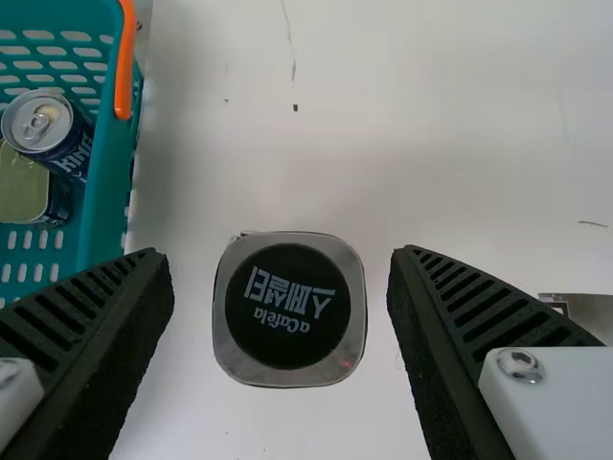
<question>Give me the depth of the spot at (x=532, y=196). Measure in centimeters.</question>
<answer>It's about 30.3 centimeters away.</answer>
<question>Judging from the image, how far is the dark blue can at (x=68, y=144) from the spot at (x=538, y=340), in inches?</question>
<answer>approx 13.0 inches</answer>
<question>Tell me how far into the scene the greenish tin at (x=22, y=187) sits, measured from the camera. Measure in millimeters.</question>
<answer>Somewhere near 384 millimeters.</answer>
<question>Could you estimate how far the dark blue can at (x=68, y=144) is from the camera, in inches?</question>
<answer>It's 11.5 inches away.</answer>
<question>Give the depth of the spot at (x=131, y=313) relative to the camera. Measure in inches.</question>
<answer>That's 3.5 inches.</answer>
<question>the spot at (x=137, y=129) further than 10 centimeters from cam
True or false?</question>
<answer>true</answer>
